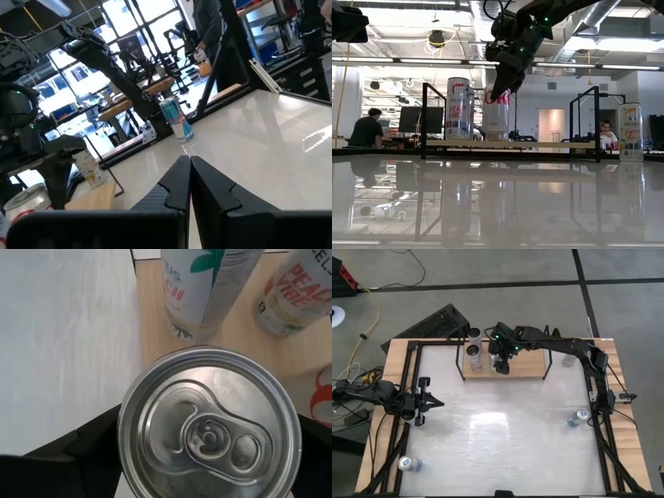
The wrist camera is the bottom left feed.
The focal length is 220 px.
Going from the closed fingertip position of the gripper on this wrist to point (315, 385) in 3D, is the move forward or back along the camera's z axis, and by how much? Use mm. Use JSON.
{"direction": "forward", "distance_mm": 34}

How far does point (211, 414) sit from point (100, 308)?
241 mm

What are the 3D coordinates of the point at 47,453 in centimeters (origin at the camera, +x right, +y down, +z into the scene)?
(-3.1, 2.1, 6.1)

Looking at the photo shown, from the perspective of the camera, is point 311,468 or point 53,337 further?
point 53,337

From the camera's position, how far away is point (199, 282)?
0.114 metres

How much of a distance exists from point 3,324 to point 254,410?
1.007 ft

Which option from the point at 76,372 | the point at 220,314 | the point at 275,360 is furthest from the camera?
the point at 76,372

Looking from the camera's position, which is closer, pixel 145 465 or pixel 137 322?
pixel 145 465

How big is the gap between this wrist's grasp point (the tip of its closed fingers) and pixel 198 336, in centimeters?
9.9

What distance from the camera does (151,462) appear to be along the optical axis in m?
0.076

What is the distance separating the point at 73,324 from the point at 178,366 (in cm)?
23.2

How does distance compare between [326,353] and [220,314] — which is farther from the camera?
[326,353]

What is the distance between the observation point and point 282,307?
0.570ft

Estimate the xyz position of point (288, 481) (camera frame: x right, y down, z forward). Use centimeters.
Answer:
(4.0, 3.5, 7.0)

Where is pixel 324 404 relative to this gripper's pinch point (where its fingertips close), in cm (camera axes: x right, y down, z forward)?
(7.7, -0.1, 2.0)

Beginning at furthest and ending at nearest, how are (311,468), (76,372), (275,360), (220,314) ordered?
(76,372)
(275,360)
(220,314)
(311,468)

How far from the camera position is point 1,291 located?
11.17 inches

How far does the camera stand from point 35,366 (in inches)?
10.49

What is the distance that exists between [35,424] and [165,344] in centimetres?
17.0

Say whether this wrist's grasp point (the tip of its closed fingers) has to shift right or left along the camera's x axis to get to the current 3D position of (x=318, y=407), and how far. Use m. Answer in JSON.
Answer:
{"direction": "right", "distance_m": 0.077}

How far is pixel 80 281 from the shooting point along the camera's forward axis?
11.20 inches

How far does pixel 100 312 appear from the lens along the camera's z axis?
0.277 metres

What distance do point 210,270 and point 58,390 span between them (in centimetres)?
22.2

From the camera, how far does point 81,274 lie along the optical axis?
0.286 m

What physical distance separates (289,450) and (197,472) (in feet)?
0.103

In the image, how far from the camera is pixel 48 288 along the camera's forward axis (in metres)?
0.283

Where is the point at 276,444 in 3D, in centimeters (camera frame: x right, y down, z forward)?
(3.7, 2.4, 7.2)
